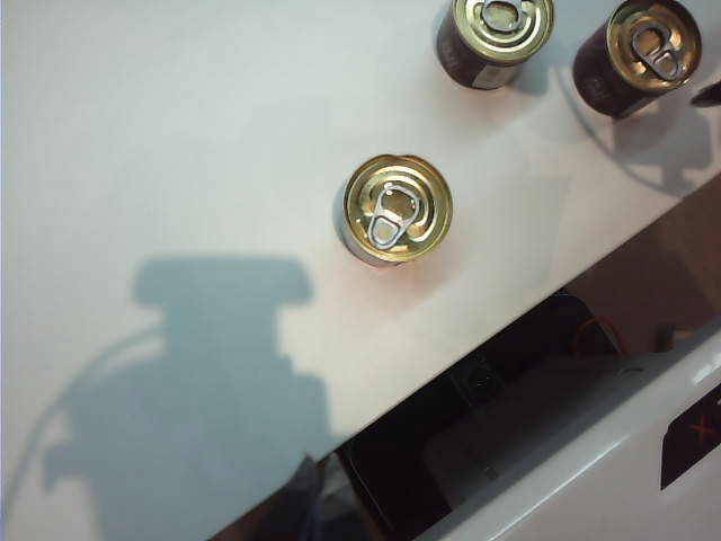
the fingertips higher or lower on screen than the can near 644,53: lower
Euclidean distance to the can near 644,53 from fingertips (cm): 28.1
